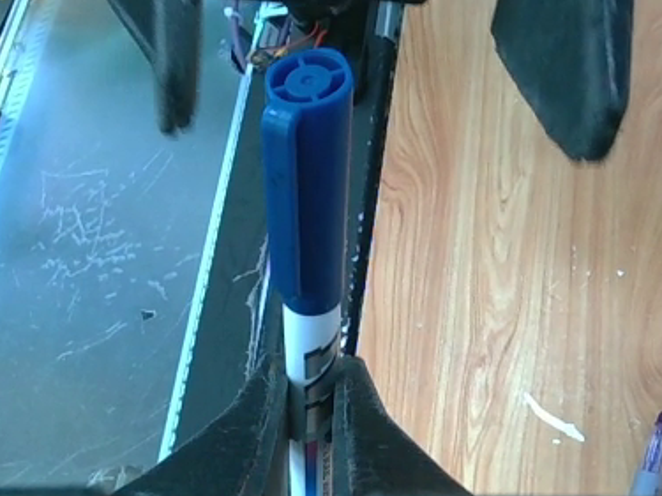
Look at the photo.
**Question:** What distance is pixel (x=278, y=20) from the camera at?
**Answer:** 0.555 m

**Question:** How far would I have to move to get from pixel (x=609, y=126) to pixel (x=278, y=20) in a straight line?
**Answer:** 0.475 m

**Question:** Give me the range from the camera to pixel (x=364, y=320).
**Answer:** 0.383 m

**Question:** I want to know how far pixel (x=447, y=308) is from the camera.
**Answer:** 0.355 m

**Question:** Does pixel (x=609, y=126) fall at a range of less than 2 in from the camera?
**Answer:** no

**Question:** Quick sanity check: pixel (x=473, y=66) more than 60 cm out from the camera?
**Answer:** no

